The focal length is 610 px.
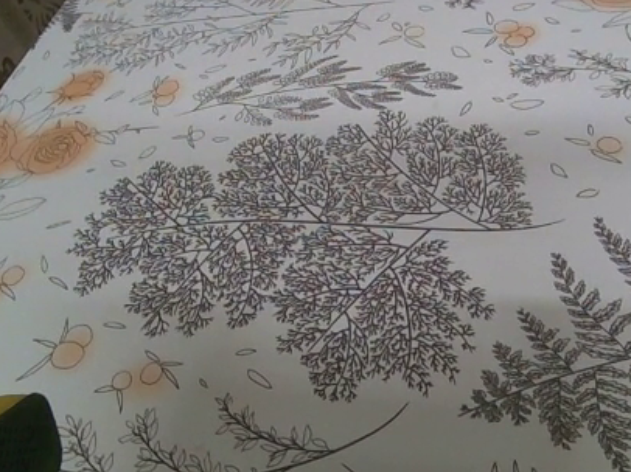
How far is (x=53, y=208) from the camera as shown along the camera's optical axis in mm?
231

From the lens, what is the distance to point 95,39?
29.5 centimetres

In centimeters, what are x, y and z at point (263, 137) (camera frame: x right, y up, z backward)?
(-2.0, 3.7, -22.9)

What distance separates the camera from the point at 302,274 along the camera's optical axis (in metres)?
0.189

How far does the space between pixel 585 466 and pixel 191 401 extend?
0.102 metres

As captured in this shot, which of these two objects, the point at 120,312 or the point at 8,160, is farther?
the point at 8,160

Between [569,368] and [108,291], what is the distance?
0.142m

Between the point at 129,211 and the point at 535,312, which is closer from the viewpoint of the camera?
the point at 535,312

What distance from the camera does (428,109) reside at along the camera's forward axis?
8.57 inches

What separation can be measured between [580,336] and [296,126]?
12.4 cm

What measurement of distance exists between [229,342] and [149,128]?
0.108 m

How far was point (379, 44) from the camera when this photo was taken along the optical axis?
0.804 feet

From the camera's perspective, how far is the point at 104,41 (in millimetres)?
292

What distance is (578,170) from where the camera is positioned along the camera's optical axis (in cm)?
18.8

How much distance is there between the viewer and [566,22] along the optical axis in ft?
0.751

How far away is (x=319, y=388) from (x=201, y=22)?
19.3 centimetres

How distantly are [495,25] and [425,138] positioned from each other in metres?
0.067

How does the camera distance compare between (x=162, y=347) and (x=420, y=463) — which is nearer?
(x=420, y=463)

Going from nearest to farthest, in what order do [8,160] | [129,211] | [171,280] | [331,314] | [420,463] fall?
[420,463] → [331,314] → [171,280] → [129,211] → [8,160]

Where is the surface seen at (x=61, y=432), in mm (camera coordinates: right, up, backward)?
(-72, -55, -176)

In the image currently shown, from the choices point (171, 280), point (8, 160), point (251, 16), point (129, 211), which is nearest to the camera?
point (171, 280)

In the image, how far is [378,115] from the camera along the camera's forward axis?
8.73 inches

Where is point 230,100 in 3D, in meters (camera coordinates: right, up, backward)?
(-0.034, 0.055, -0.245)
